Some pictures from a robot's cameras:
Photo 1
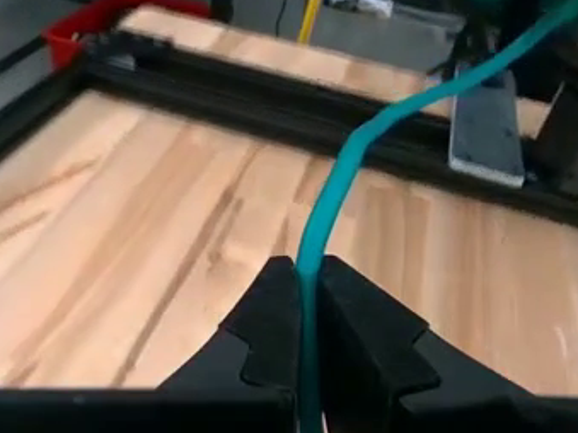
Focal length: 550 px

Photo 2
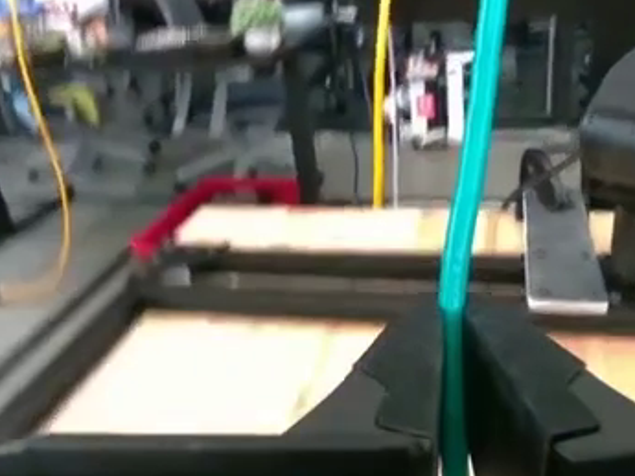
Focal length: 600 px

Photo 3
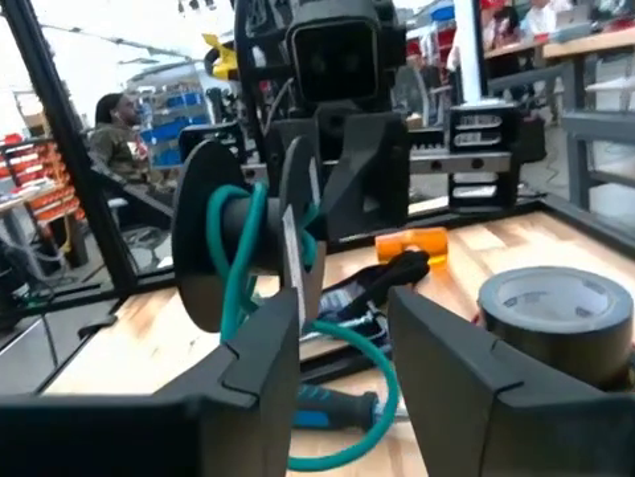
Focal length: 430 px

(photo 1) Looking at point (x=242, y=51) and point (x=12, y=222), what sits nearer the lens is point (x=12, y=222).
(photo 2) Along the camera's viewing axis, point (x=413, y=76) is 2.98 m out.
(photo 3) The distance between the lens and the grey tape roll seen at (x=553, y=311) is 0.38 m.
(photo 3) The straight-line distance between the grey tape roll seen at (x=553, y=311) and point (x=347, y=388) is 0.20 m.
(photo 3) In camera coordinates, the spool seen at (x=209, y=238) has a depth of 0.14 m.
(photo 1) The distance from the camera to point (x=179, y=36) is 0.52 m.
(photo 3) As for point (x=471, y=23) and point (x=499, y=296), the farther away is point (x=471, y=23).
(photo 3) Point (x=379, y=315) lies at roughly 0.48 m from the camera.
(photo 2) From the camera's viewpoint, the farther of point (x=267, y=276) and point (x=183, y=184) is point (x=183, y=184).
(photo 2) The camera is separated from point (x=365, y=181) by 2.66 m.
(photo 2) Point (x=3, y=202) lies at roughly 2.65 m from the camera.
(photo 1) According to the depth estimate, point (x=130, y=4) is 2.18 m from the camera.
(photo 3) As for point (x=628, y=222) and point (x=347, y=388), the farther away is point (x=628, y=222).
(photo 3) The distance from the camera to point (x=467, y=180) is 0.24 m.
